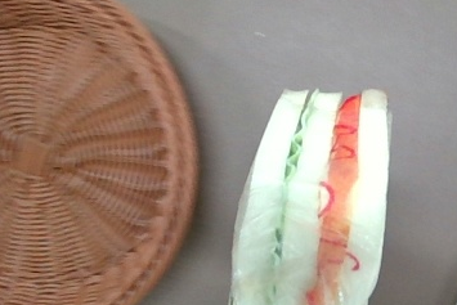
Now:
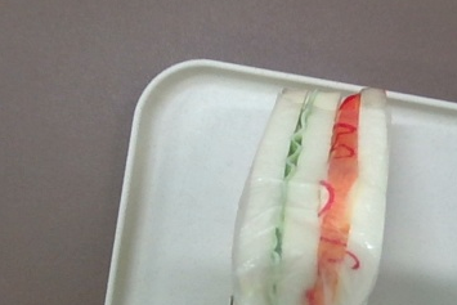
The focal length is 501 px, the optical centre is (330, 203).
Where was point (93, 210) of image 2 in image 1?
out of view
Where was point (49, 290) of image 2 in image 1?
[421, 277]
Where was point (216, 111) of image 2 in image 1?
out of view
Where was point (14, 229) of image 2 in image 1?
[410, 238]
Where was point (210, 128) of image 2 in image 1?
out of view
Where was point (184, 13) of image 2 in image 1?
out of view
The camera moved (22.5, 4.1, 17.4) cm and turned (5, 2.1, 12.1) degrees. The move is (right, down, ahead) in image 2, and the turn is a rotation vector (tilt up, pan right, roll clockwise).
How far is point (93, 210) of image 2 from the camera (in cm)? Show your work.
Same point in image 1: out of view, so can't triangulate
Estimated depth ≈ 25.7 cm
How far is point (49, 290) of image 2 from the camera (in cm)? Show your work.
Same point in image 1: (421, 277)
Lens distortion: small
Corrected for the turn = (421, 277) rotated by (-5, -2.1, -12.1) degrees = (422, 302)
Disparity in x = 422 − 49 = 373 px
Pixels from centre = 422 − 330 = 92 px
Depth = (focal length × move right − pixels from centre × move ahead) ÷ disparity = (501 × 22.5 − 92 × 17.4) ÷ 373 = (11272.5 − 1600.8) ÷ 373 = 9671.7 ÷ 373 = 25.9 cm
